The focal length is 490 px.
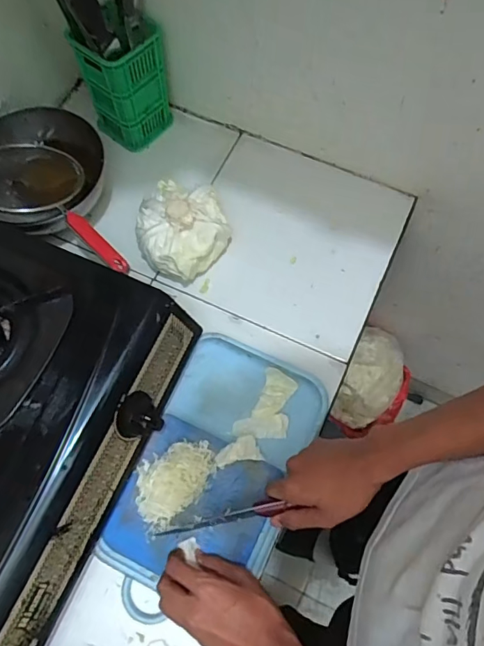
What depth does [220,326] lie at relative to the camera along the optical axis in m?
0.70

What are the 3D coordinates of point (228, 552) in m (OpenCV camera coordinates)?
(-0.015, 0.266, 0.574)

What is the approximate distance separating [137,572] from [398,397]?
2.477ft

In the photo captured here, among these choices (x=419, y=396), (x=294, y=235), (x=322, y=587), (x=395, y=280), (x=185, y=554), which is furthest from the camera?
(x=419, y=396)

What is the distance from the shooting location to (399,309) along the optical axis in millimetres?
1095

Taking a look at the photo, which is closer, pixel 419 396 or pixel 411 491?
pixel 411 491

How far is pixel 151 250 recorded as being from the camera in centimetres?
67.6

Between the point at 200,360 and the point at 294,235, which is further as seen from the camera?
the point at 294,235

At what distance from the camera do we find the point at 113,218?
815 millimetres

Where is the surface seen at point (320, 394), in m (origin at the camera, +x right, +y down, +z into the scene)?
(0.101, 0.092, 0.637)

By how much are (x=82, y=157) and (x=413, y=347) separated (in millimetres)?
863

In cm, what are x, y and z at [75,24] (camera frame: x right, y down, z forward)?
(-21.6, -38.8, 64.3)

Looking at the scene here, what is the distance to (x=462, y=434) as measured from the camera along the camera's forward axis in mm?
430

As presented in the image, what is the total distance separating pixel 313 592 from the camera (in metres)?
1.30

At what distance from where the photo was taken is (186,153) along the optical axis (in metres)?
0.86

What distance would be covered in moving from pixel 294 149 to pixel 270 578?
1075 mm

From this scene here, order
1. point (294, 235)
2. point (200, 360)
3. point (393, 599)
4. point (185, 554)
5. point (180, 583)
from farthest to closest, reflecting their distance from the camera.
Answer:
point (294, 235) → point (200, 360) → point (185, 554) → point (180, 583) → point (393, 599)

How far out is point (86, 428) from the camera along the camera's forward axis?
0.54 metres

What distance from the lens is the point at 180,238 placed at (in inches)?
26.77

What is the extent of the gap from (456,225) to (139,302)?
534 millimetres

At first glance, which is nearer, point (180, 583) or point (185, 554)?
point (180, 583)

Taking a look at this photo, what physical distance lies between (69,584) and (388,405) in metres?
0.77

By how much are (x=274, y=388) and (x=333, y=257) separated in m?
0.23
